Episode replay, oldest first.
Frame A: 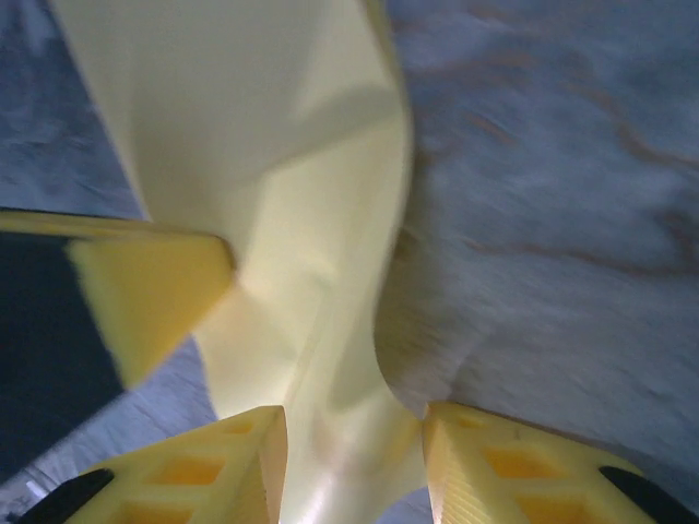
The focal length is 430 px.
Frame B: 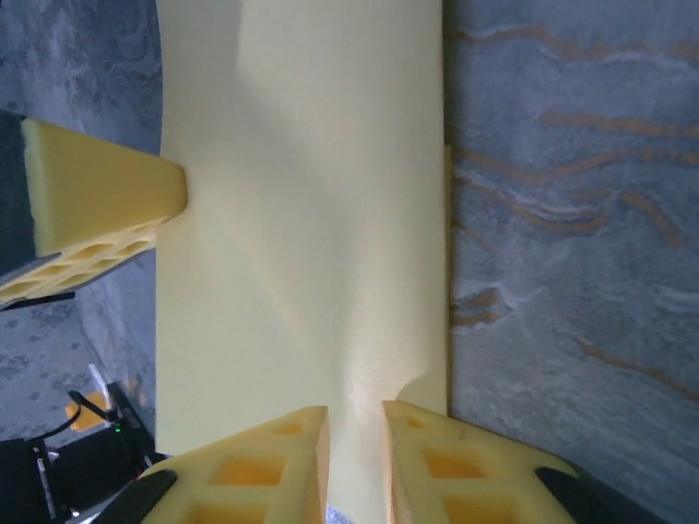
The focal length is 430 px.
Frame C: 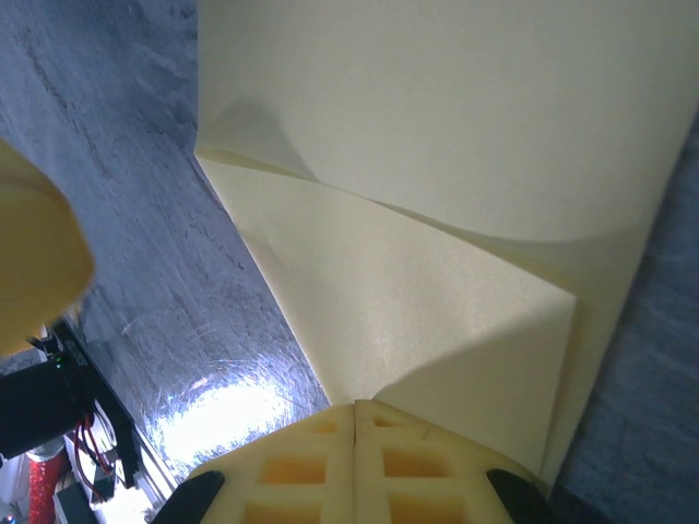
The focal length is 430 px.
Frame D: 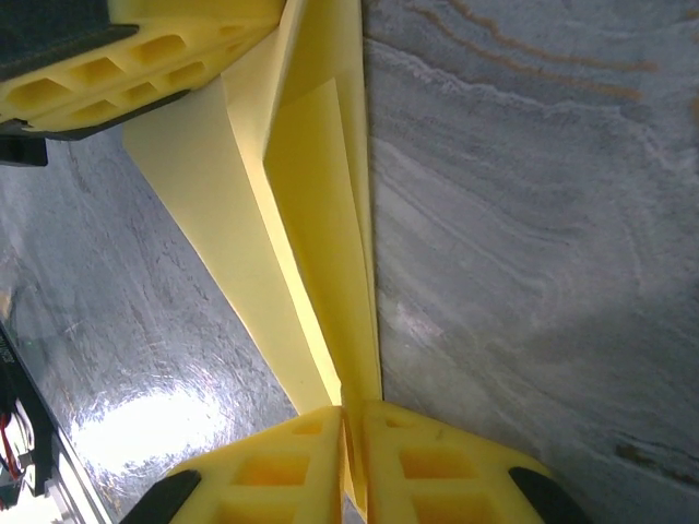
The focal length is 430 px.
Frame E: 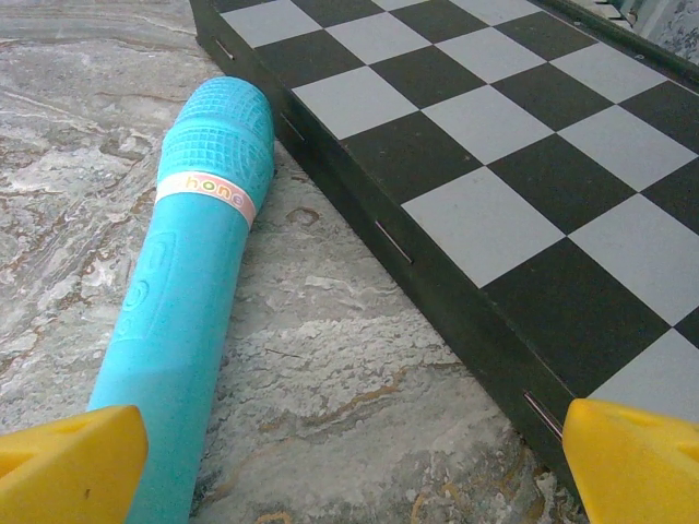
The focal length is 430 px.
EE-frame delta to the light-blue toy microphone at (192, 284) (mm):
left by 50, up by 10, forward by 47
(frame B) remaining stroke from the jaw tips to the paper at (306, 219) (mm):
25
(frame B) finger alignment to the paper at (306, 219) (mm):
left by 11, up by 39
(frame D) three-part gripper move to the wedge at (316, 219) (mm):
left by 9, up by 40, forward by 22
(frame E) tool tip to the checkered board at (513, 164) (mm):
118
